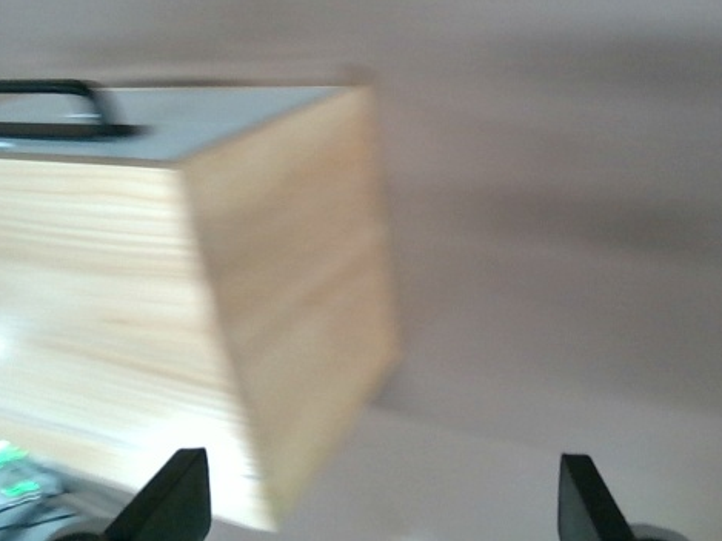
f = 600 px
Query: What planar nudge makes the fingers point straight at the handle?
(a) 17.2 centimeters to the left, then 10.8 centimeters up (b) 17.2 centimeters to the left, then 10.8 centimeters down (c) 17.2 centimeters to the right, then 10.8 centimeters up (d) 17.2 centimeters to the right, then 10.8 centimeters down
Result: a
Query: How far must the jaws travel forward to reach the level of the handle?
(a) 30.1 centimeters (b) 18.9 centimeters
Result: b
